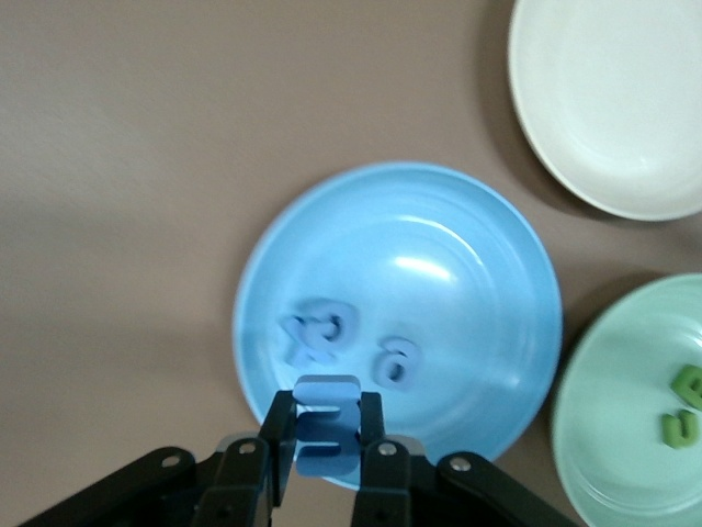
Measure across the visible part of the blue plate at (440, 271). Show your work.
True size ≈ 20.2 cm
Edges: (246, 269), (560, 343)
Size in pixels = √((560 - 246)² + (343 - 269)²) = 323 px
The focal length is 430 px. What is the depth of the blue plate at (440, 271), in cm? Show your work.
Depth = focal length × true size / size in pixels = 430 × 20.2 / 323 = 26.9 cm
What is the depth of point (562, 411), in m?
0.276
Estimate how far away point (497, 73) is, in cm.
27.7
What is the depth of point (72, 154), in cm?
24.1
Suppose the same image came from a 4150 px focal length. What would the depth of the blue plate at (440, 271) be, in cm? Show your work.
Depth = focal length × true size / size in pixels = 4150 × 20.2 / 323 = 259.5 cm
